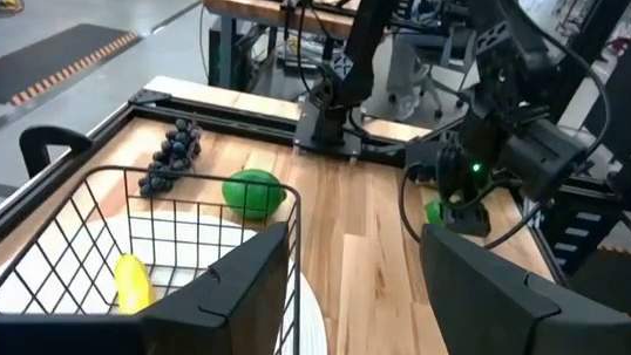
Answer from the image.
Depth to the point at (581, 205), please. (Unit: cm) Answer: Around 71.5 cm.
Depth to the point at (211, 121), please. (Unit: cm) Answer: Around 71.1 cm.
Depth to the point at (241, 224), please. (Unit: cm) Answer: Around 53.2 cm.
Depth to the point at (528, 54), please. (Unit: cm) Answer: Around 39.5 cm.
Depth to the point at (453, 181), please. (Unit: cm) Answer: Around 49.6 cm.
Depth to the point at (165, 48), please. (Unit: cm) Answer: Around 308.4 cm.
